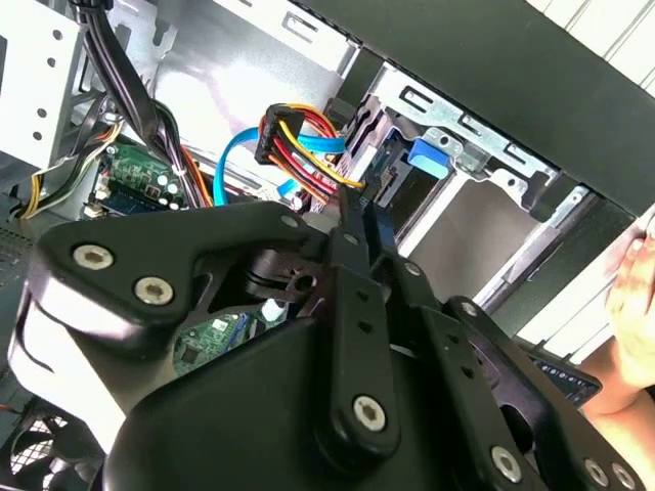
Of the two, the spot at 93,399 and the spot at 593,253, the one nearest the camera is the spot at 93,399.
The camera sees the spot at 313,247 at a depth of 11.7 centimetres.
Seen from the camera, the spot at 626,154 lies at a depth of 14.9 centimetres.
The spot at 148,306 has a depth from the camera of 6.6 centimetres.
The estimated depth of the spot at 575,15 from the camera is 27.4 centimetres.
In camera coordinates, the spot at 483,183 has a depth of 26.7 centimetres.
